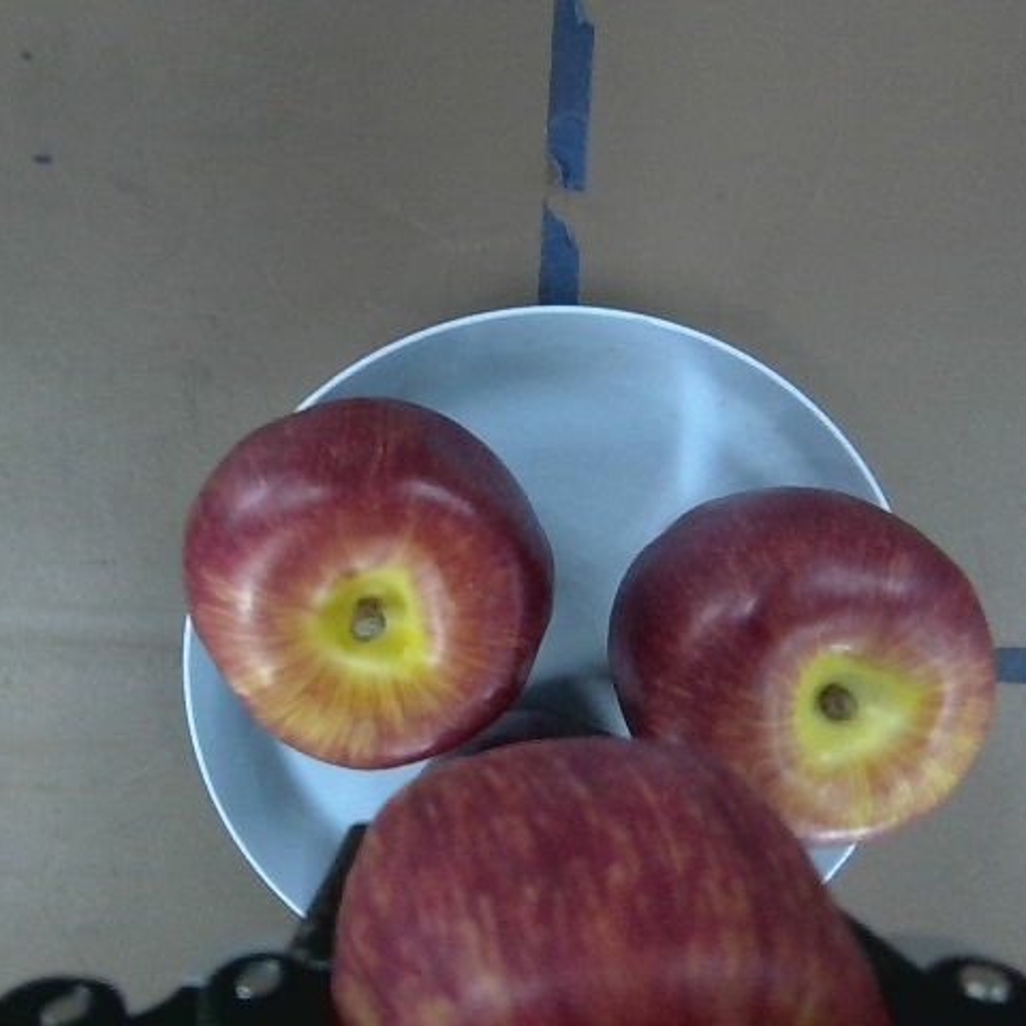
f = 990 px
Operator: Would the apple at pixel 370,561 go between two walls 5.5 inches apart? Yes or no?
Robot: yes
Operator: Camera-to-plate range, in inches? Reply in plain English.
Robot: Its depth is about 9.8 inches.
